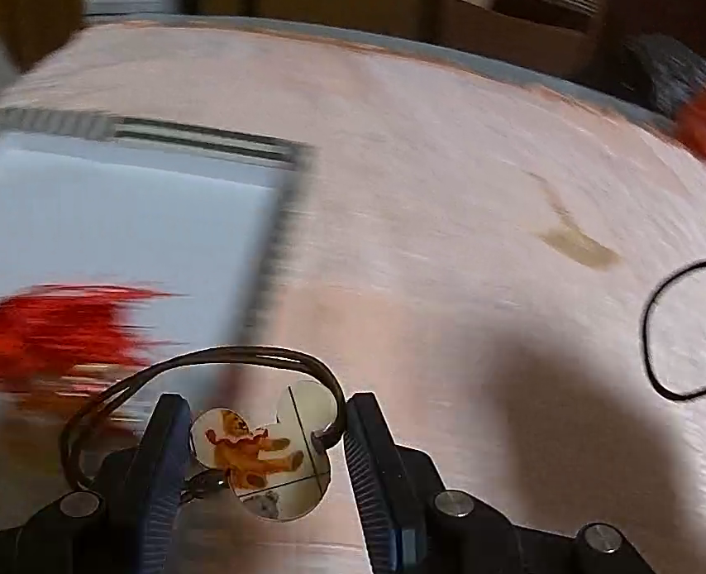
### Compare the depth of the surface at (371,235) and the surface at (400,393); which is closer to the camera?
the surface at (400,393)

### How much extra depth does the surface at (321,16) have over the surface at (600,431)?
about 70.0 centimeters

### Next, the distance between the surface at (406,80) and the surface at (600,431).
about 40.1 centimeters

### For this image, is the camera closer to the surface at (394,162) or not, when compared with the surface at (406,80)?
yes

### Could you estimate how far the surface at (422,501) is from the camera?
about 8.2 centimeters

### Quick check: how far is the surface at (371,235) from the surface at (394,162)?
about 9.5 centimeters

### The surface at (400,393) from the surface at (422,501), distance?
about 14.9 centimeters

